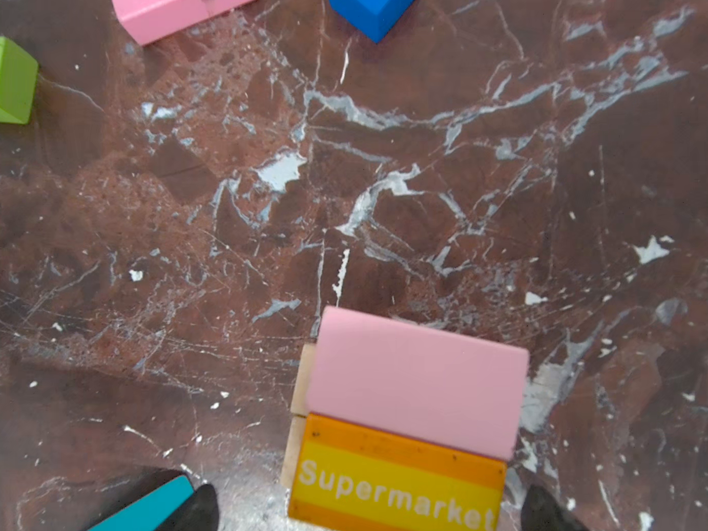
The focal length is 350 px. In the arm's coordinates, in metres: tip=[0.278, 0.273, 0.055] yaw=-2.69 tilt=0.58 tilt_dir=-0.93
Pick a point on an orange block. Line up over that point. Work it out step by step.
Orange block: at (411, 494)
Spot straight below the gripper: (364, 494)
Gap right in the image ≈ 0.013 m
Gap up in the image ≈ 0.001 m
Image right, in the arm's axes = (cos(yaw), sin(yaw)) = (cos(-2.69), sin(-2.69)) = (-0.900, -0.436)
Image up, in the arm's axes = (-sin(yaw), cos(yaw)) = (0.436, -0.900)
Move = gap right × image right + gap up × image up = 0.013 × (-0.900, -0.436) + 0.001 × (0.436, -0.900) = (-0.011, -0.007) m
New position = tip + move = (0.278, 0.273) + (-0.011, -0.007) = (0.267, 0.266) m
Distance to move = √((-0.011)² + (-0.007)²) = 0.013 m
Already lined up (within 0.02 m)? 0.013 < 0.02, so yes
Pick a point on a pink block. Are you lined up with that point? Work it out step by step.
Pink block: at (421, 383)
Spot straight below the gripper: (364, 494)
Gap right in the image ≈ 0.015 m
Gap up in the image ≈ 0.029 m
Image right, in the arm's axes = (cos(yaw), sin(yaw)) = (cos(-2.69), sin(-2.69)) = (-0.900, -0.436)
Image up, in the arm's axes = (-sin(yaw), cos(yaw)) = (0.436, -0.900)
Move = gap right × image right + gap up × image up = 0.015 × (-0.900, -0.436) + 0.029 × (0.436, -0.900) = (-0.001, -0.033) m
New position = tip + move = (0.278, 0.273) + (-0.001, -0.033) = (0.277, 0.240) m
Distance to move = √((-0.001)² + (-0.033)²) = 0.033 m
Lined up (within 0.02 m)? 0.033 ≥ 0.02, so no
